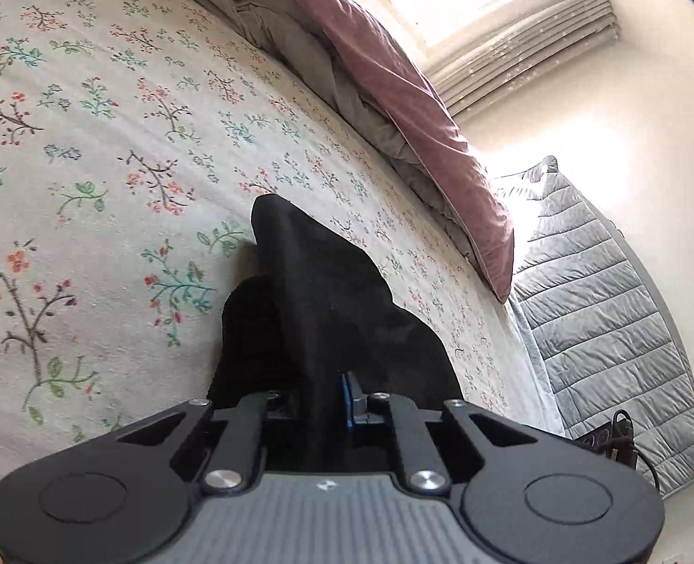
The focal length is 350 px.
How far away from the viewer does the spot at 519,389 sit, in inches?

About 28.9 in.

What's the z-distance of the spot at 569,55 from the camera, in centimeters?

About 180.8 cm.

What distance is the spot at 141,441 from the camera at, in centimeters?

About 6.7 cm.

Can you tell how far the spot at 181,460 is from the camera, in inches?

About 2.4 in.

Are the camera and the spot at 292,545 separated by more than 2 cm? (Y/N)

Y.

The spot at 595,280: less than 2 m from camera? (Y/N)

Y.

